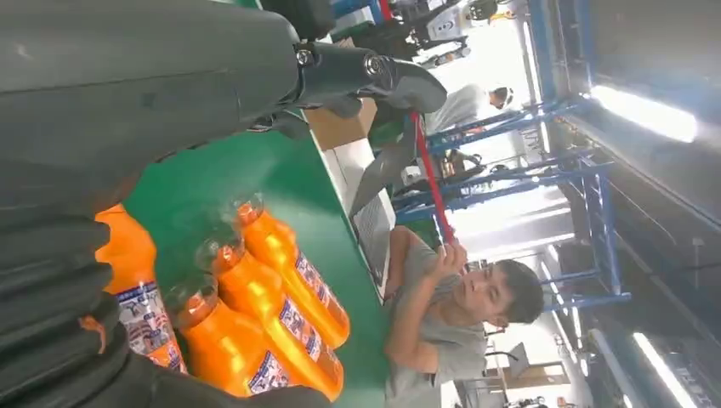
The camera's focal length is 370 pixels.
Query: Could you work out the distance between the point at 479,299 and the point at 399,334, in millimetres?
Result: 213 mm
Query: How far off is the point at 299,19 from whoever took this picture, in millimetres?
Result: 804 mm
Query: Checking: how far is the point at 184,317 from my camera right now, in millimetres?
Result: 350 mm
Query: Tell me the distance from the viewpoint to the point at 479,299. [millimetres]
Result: 883 mm
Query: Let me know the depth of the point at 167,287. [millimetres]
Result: 378 mm
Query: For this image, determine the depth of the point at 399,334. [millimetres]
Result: 892 mm
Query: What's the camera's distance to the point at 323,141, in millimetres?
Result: 859 mm
